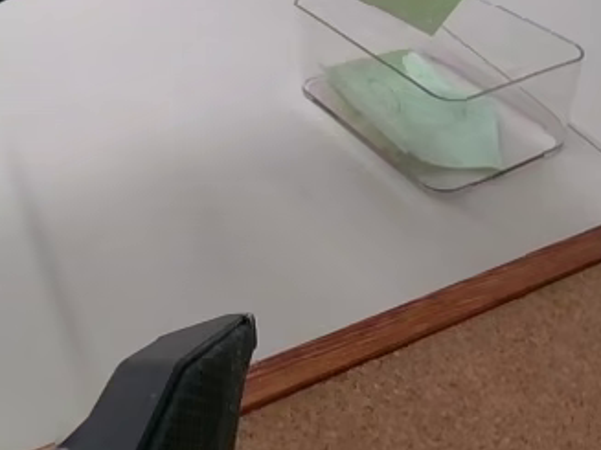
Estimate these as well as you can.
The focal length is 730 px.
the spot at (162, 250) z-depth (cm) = 33.0
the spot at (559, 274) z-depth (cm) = 28.8
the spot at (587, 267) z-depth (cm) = 29.4
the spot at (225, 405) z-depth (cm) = 9.0
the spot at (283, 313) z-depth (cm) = 29.6
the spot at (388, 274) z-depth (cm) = 31.3
